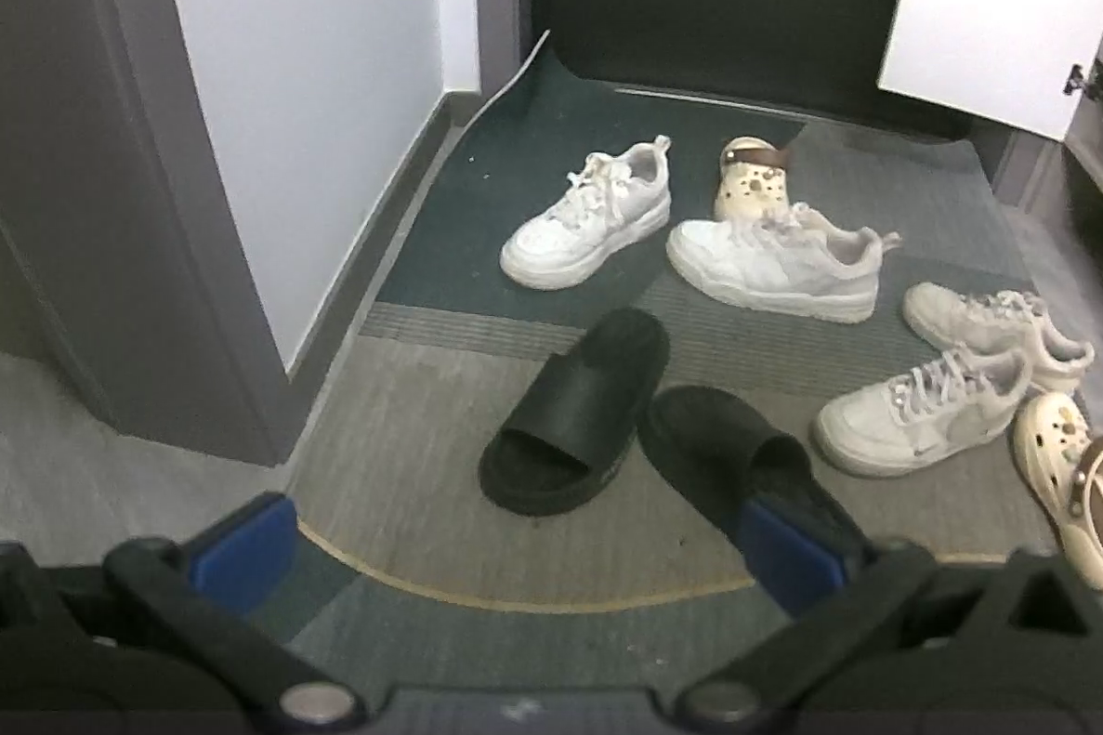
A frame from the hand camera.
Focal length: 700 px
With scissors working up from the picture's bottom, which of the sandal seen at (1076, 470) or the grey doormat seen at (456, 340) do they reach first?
The sandal.
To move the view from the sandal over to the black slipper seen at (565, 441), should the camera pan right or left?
Left.
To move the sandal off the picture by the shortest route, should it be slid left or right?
Right.
